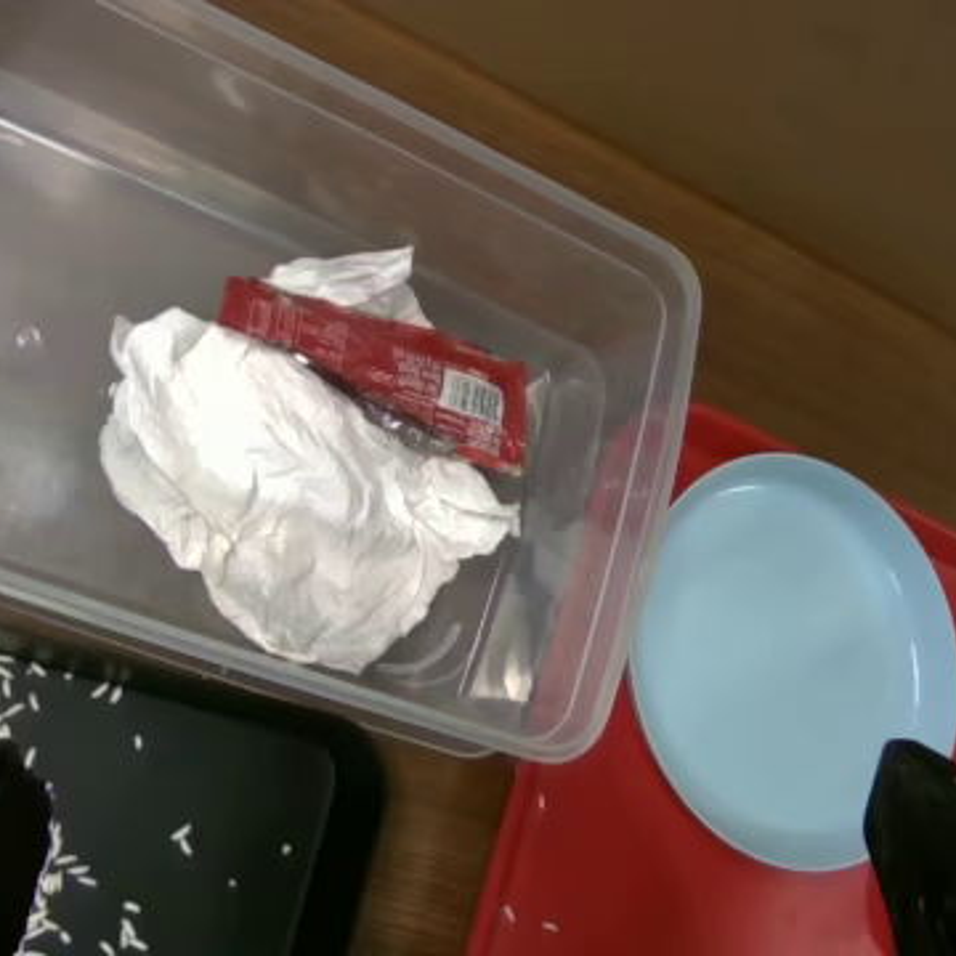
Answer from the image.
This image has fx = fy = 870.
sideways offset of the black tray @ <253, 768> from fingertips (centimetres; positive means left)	+7.5
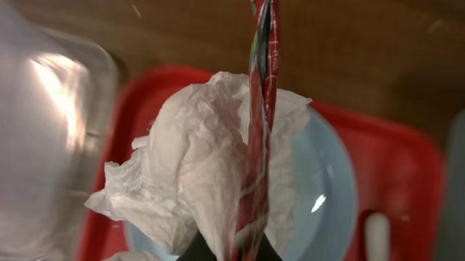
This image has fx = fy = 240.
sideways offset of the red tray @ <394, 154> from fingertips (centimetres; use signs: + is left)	-14.2
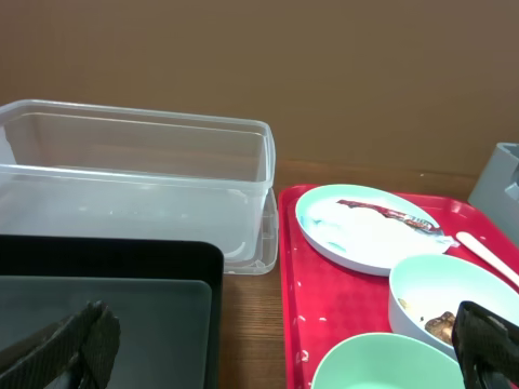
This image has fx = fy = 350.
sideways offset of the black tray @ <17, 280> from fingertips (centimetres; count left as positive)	+23.9
